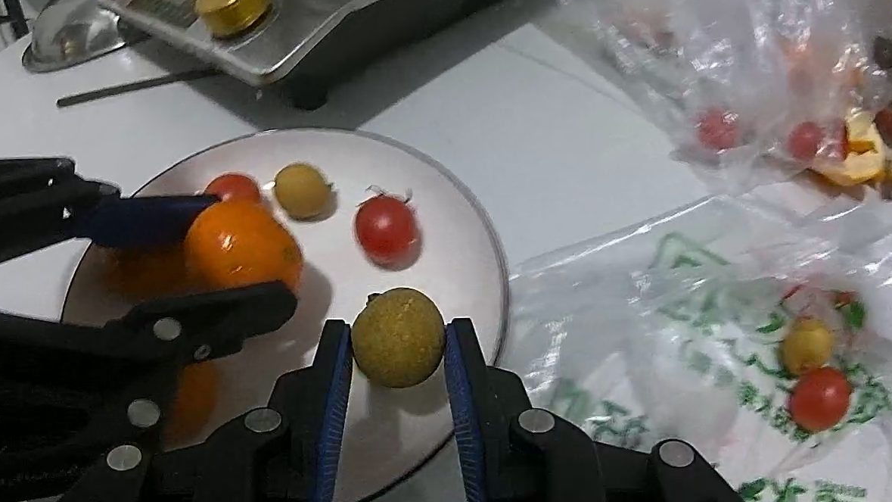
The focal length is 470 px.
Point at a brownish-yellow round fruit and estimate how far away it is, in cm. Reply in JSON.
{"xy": [401, 328], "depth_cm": 11.4}
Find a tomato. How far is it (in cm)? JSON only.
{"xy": [384, 225], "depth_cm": 18.3}
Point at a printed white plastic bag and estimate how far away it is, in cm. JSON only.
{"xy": [649, 335], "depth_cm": 16.7}
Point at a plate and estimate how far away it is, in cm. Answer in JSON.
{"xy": [393, 430], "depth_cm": 13.7}
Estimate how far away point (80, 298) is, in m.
0.161
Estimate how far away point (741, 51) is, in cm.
20.6
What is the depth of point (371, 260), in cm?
19.8
